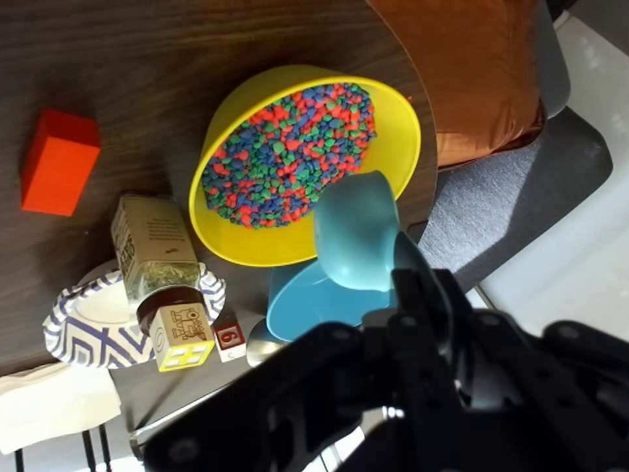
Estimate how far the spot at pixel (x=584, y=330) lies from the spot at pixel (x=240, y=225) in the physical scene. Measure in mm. 310mm
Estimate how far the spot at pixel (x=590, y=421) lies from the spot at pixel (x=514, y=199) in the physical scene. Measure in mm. 1565mm
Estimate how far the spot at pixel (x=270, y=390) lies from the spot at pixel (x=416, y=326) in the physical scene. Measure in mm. 44mm
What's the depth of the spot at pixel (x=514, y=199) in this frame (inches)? 59.8in
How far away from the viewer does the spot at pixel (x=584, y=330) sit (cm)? 11.7cm
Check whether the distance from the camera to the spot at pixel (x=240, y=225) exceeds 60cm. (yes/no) no
